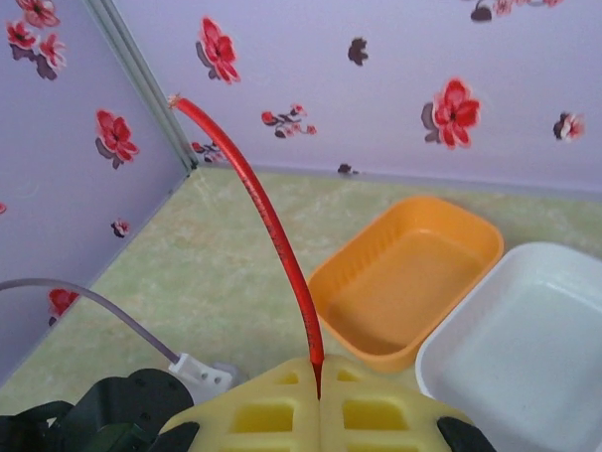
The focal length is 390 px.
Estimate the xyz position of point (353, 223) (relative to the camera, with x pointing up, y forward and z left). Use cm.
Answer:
(0.5, 64.0, -8.7)

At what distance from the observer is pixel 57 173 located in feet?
2.297

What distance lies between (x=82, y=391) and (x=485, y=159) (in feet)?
2.296

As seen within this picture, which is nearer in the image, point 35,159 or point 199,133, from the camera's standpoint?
point 35,159

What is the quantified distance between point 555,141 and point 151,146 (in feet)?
2.526

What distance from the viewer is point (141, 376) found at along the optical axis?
0.281 meters

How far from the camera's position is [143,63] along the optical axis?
30.91 inches

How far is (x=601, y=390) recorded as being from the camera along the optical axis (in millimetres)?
377

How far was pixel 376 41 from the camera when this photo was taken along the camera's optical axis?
559mm

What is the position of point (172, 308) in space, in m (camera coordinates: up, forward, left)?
(-0.130, 0.615, 0.203)

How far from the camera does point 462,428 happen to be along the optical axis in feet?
0.195

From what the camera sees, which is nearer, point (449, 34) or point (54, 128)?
point (449, 34)

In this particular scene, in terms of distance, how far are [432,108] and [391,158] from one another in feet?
0.405

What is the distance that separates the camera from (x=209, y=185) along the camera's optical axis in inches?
32.73

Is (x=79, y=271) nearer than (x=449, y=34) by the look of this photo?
No

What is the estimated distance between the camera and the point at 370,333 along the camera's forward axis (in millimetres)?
492

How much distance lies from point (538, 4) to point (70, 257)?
84.5 centimetres

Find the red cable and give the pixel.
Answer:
(271, 221)
